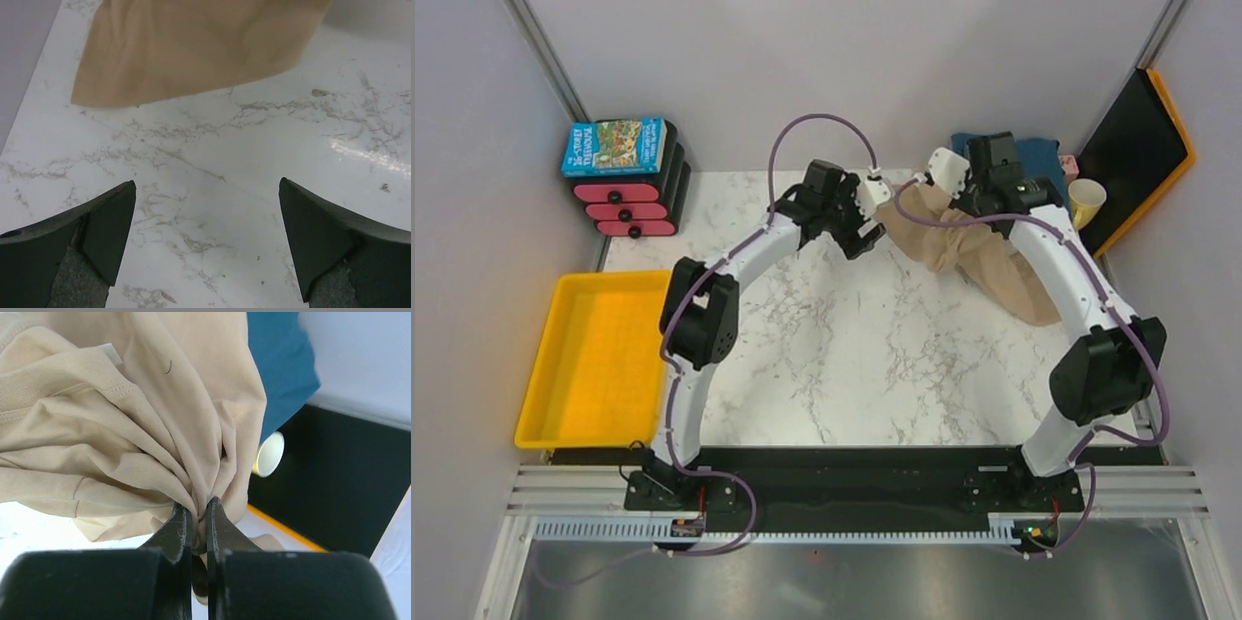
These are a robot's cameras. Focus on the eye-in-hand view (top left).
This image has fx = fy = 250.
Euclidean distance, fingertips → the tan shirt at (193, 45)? ~17.3 centimetres.
